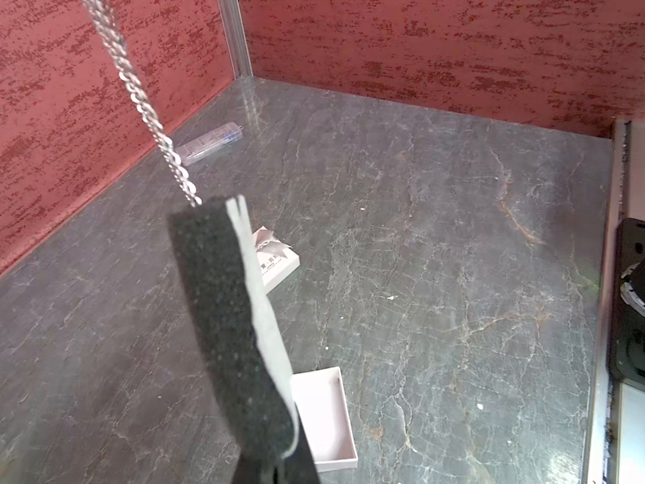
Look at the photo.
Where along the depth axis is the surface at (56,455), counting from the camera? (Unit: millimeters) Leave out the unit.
320

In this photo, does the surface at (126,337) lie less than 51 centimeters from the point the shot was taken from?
yes

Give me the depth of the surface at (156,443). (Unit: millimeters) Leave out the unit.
328

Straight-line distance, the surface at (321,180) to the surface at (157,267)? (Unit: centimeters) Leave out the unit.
27.8

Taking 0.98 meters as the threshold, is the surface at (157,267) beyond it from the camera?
no

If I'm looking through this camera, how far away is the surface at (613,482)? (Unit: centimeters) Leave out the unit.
31.4

